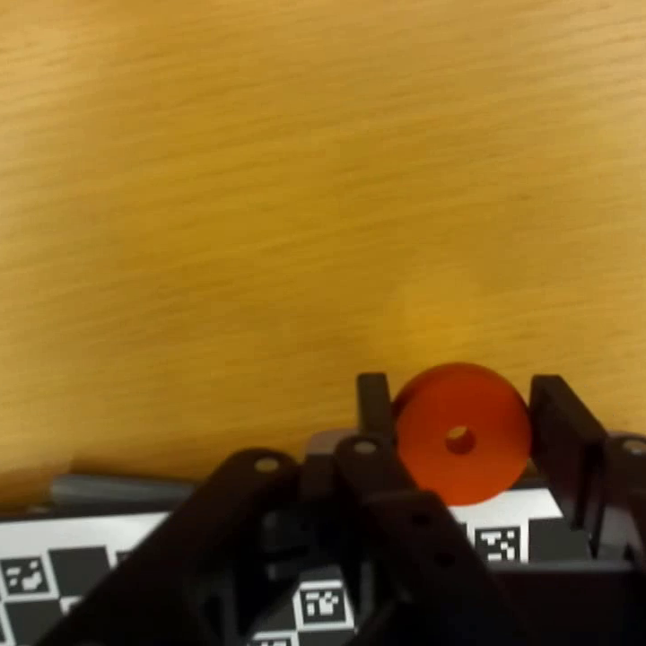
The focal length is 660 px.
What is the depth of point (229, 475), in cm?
11.6
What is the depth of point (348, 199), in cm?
21.2
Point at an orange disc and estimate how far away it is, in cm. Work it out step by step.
Location: (461, 409)
Endpoints: (456, 364), (470, 504)
Size in pixels = √((470 - 456)² + (504 - 364)²) = 141 px
Physical size ≈ 3.7 cm
Depth = focal length × physical size / size in pixels = 660 × 3.7 / 141 = 17.3 cm
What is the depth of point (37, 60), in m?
0.20
